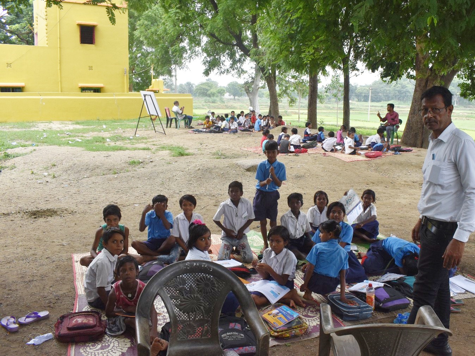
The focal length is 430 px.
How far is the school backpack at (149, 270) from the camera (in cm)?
457.4
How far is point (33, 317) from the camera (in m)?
3.646
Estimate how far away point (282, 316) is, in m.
3.746
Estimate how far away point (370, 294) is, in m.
4.066
